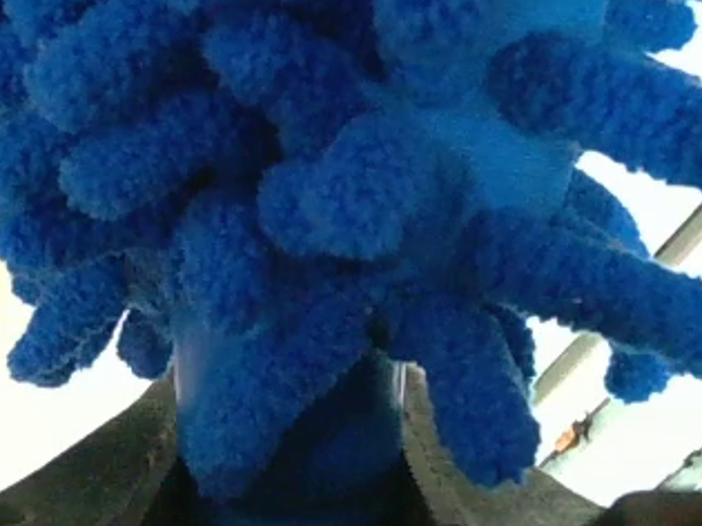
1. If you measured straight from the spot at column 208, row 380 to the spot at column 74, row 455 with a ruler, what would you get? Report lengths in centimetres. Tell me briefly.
2.1 cm
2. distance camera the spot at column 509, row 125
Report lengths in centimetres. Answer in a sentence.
I'd say 7.2 cm.
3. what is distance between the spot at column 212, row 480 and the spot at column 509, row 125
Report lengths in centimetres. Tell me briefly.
Somewhere around 4.3 cm.
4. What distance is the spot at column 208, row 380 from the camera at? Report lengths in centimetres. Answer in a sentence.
Its depth is about 8.3 cm.
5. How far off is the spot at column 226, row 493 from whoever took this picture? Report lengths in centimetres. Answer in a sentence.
It's roughly 8.6 cm from the lens.
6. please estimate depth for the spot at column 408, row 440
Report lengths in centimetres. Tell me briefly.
Estimated at 10.0 cm.
